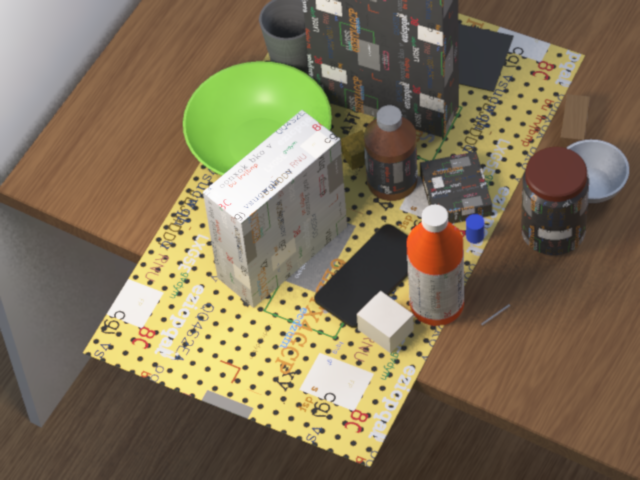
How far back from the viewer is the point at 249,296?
111.34 inches

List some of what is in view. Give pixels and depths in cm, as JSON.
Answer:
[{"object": "jar", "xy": [554, 201], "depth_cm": 276.8}, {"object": "bottle", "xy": [436, 268], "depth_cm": 271.1}]

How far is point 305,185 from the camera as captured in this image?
275.4 cm

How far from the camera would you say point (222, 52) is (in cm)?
307.5

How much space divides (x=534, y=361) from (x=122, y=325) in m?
0.507

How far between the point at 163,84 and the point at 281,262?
1.181 ft

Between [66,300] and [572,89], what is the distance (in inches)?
33.78

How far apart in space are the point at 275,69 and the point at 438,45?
267 millimetres

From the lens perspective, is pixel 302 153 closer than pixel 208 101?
Yes

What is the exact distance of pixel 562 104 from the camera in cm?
299.6

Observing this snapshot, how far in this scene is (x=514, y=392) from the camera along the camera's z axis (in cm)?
276.0

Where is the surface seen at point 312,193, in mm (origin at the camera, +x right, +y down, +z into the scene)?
(-9, -56, 2780)

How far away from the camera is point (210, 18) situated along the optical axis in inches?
122.40

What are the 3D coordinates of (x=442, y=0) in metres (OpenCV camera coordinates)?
(0.146, -0.285, 2.747)

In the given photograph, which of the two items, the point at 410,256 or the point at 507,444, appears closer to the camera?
the point at 410,256

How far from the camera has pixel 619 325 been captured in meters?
2.804

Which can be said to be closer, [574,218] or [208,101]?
[574,218]

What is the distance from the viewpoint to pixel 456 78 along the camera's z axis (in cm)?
293.7
